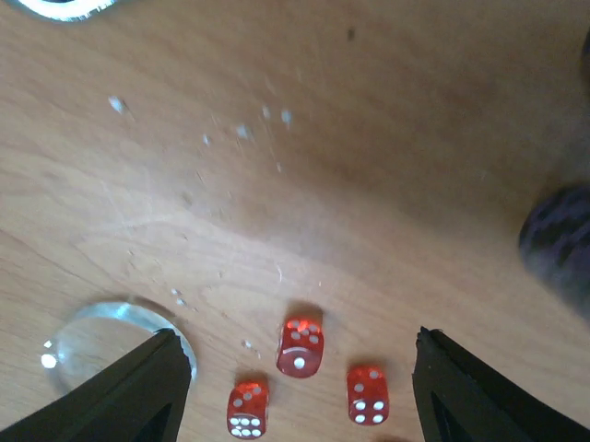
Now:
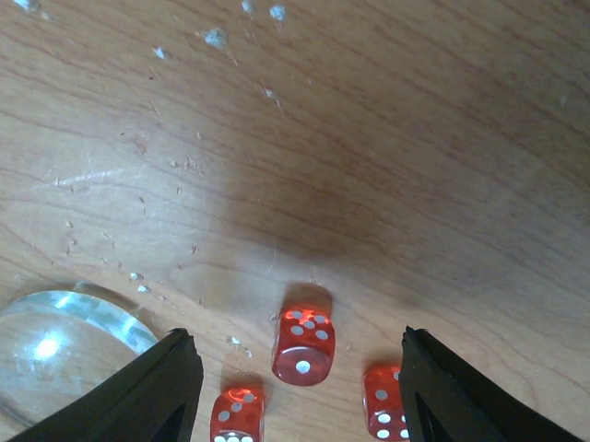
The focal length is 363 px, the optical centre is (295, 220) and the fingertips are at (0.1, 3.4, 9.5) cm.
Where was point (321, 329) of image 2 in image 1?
[313, 335]
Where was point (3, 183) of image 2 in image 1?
[87, 223]
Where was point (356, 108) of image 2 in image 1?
[339, 179]
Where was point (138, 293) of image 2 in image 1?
[176, 305]
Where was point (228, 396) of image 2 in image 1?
[240, 388]
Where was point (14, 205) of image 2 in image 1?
[92, 239]
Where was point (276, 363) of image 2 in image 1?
[279, 361]
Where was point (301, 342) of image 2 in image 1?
[298, 344]
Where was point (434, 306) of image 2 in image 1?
[399, 320]
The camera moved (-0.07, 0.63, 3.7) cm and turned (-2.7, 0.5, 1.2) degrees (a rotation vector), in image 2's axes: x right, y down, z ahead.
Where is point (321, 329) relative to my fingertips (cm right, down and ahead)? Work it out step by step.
Match in image 1: (313, 335)
Lens distortion: small
Corrected for the turn = (313, 335) rotated by (2.7, -0.5, -1.2) degrees = (312, 316)
Parallax in y = 316 - 329 = -13 px
Pixels from centre = 316 - 220 = 96 px
Depth = (focal length × move down - pixels from centre × move ahead) / parallax = (363 × 0.63 - 96 × 3.7) / (-13) = (228.69 - 355.2) / (-13) = -126.51 / (-13) = 9.7 cm
Right of the camera = (x - centre x) × depth / focal length = (321 - 295) × 9.7 / 363 = 0.7 cm
Down from the camera = (y - centre y) × depth / focal length = (329 - 220) × 9.7 / 363 = 2.9 cm
From the fingertips = (right, down, depth) - fingertips = (0.7, 2.9, 9.7) - (0.1, 3.4, 9.5) = (0.6, -0.5, 0.2) cm
Between the fingers? yes
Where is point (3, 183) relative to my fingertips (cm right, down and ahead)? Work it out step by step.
Match in image 1: (87, 223)
Lens distortion: small
Corrected for the turn = (87, 223) rotated by (2.7, -0.5, -1.2) degrees = (83, 210)
Parallax in x = 83 - 3 = 80 px
Pixels from centre = 83 - 295 = -212 px
Depth = (focal length × move right - pixels from centre × move ahead) / parallax = (363 × (-0.07) - (-212) × 3.7) / 80 = (-25.41 - (-784.4)) / 80 = 758.99 / 80 = 9.5 cm
Right of the camera ≈ -7.8 cm
Down from the camera ≈ -1.0 cm
From the fingertips = (right, down, depth) - fingertips = (-7.8, -1.0, 9.5) - (0.1, 3.4, 9.5) = (-7.9, -4.4, 0.0) cm
Between the fingers? no
